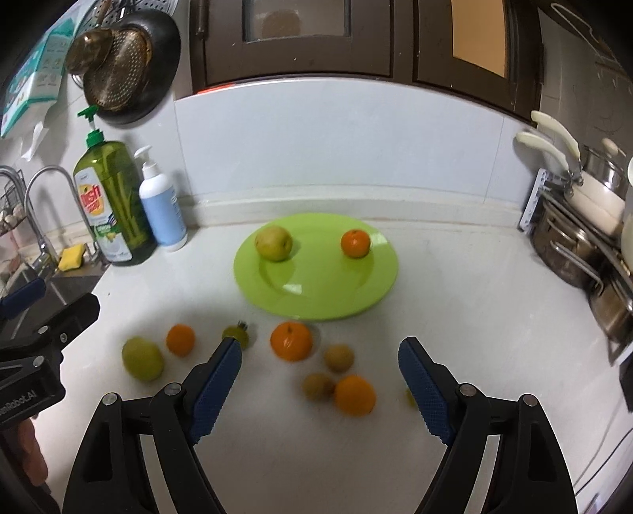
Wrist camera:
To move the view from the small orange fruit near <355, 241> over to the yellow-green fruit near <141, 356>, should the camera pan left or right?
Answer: left
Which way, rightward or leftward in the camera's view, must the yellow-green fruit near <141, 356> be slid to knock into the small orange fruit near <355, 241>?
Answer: rightward
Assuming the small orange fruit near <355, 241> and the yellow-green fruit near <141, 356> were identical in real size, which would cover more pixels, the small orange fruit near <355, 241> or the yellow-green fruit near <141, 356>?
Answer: the yellow-green fruit
